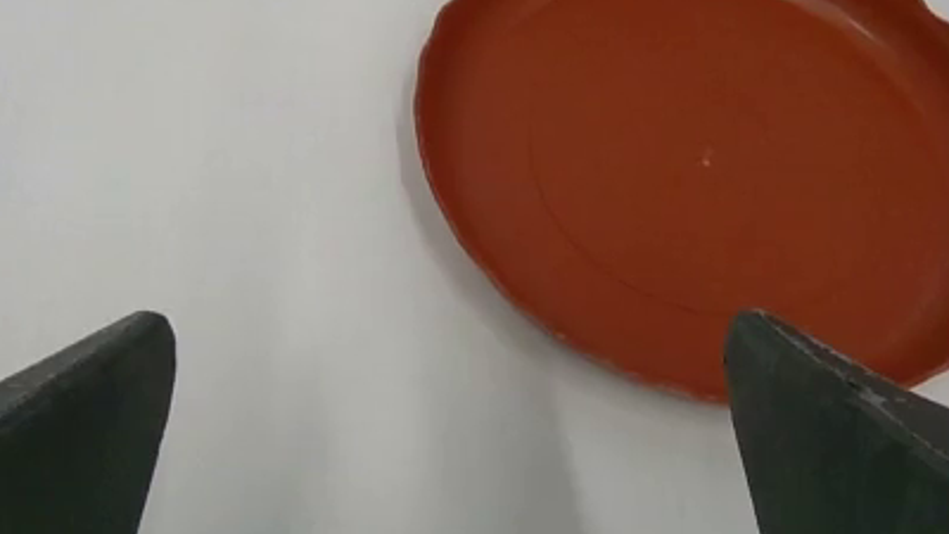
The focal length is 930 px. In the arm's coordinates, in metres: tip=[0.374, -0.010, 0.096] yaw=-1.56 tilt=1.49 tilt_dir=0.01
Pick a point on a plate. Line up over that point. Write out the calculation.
Plate: pixel (691, 117)
Where the gripper would land: (433, 500)
Gap right in the picture ≈ 0.075 m
Gap up in the picture ≈ 0.118 m
Picture right, in the arm's axes = (cos(yaw), sin(yaw)) = (cos(-1.56), sin(-1.56)) = (0.011, -1.000)
Picture up, in the arm's axes = (-sin(yaw), cos(yaw)) = (1.000, 0.011)
Move = gap right × picture right + gap up × picture up = 0.075 × (0.011, -1.000) + 0.118 × (1.000, 0.011) = (0.119, -0.074) m
Goal = tip + move = (0.374, -0.010) + (0.119, -0.074) = (0.493, -0.084) m
Distance to move = √(0.119² + (-0.074)²) = 0.140 m
Lined up before moving (within 0.02 m)? 0.140 ≥ 0.02, so no
